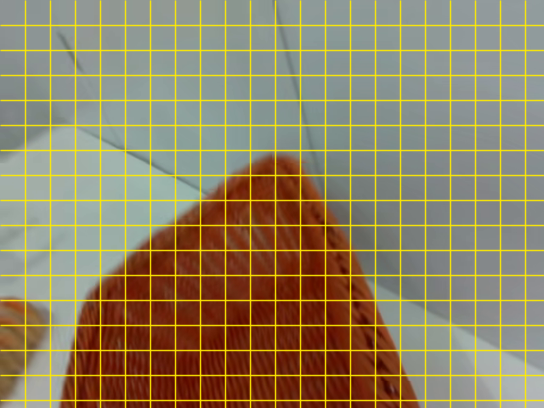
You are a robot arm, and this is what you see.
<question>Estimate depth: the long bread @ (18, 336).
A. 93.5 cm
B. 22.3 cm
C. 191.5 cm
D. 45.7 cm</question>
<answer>D</answer>
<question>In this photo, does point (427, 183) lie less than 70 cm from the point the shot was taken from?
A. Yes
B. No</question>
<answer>A</answer>
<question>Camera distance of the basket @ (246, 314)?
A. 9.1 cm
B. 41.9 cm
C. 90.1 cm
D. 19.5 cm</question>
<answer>B</answer>
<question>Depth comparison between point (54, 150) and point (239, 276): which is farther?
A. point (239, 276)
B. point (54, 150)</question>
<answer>B</answer>
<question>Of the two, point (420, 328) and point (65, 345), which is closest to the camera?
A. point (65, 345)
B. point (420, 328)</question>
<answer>B</answer>
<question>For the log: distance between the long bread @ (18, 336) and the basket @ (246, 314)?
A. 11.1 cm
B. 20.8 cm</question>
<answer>B</answer>
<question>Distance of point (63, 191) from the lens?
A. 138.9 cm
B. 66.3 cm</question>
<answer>B</answer>
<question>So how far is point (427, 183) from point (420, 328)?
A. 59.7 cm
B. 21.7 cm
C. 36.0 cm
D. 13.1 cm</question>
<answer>D</answer>
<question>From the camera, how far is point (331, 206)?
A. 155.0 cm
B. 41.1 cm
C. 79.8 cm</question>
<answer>B</answer>
